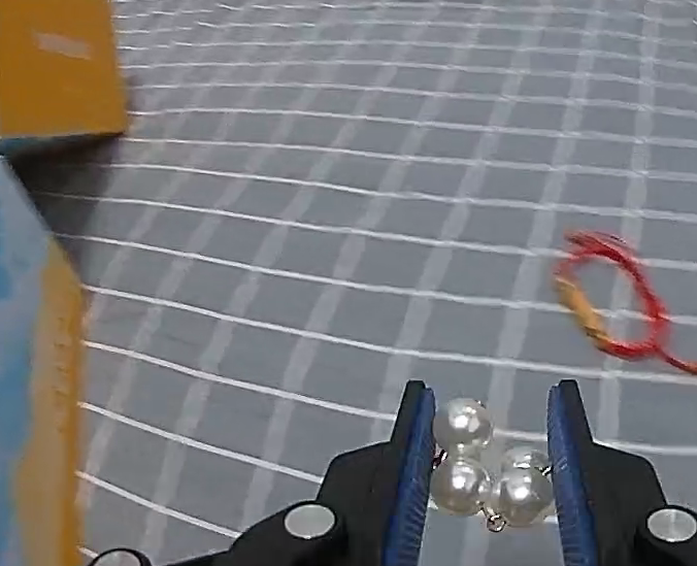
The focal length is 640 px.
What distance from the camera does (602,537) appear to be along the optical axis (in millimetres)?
76

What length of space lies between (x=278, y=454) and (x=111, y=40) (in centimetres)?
38.4

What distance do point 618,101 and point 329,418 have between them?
30.3 cm

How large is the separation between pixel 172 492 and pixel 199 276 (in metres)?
0.133

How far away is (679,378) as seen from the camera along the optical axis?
0.879 feet

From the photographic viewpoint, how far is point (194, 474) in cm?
29.9

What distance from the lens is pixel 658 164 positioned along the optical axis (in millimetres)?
365

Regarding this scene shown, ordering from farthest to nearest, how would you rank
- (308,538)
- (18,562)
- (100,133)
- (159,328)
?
(100,133)
(159,328)
(18,562)
(308,538)

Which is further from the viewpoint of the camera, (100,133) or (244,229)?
(100,133)

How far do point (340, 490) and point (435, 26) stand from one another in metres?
0.512

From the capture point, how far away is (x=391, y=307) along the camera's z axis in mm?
335

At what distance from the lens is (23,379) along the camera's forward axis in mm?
288

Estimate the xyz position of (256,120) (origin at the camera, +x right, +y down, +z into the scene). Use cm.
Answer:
(-7.4, -12.3, 47.9)

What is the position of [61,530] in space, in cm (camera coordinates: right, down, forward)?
(-14.8, 12.0, 27.7)

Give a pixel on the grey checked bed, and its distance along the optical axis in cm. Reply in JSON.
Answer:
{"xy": [533, 39], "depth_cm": 48.8}

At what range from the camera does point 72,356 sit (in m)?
0.348

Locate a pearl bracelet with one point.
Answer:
[489,479]

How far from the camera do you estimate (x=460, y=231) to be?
36.2 cm

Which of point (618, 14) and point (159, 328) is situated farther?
point (618, 14)

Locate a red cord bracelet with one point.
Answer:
(616, 302)
